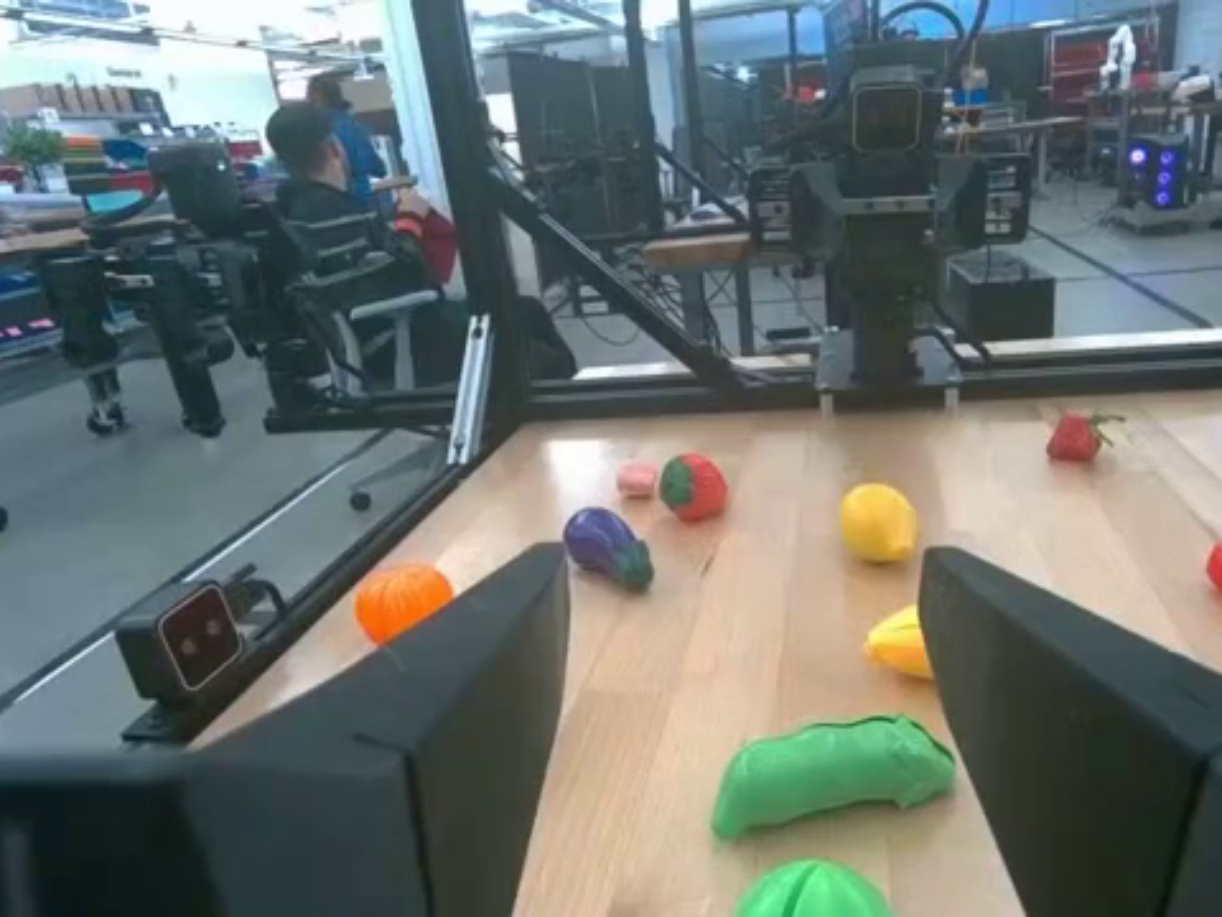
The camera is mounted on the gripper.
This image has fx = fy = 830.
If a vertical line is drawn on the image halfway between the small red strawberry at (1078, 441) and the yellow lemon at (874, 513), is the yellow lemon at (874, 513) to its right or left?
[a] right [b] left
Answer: b
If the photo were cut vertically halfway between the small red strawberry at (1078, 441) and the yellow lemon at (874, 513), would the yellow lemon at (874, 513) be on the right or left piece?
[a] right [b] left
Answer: b
